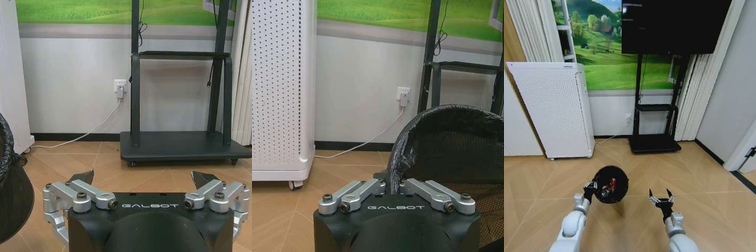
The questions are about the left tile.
The camera is separated from pixel <139, 82> by 1.10 m.
Of pixel <230, 49> and pixel <5, 54>, the one sitting further away is pixel <230, 49>.
In the real scene, pixel <46, 113> and the white plug at <120, 87> are separated by 0.54 m, point to point.
The camera's distance to the white plug at <120, 87> comes out to 1.35 m.
From where the picture was taken, pixel <46, 113> is about 1.43 m away.
The depth of pixel <218, 130> is 1.39 m.
Pixel <43, 72> has a depth from the camera of 1.36 m.
Pixel <220, 81> has a depth from the camera of 1.25 m.
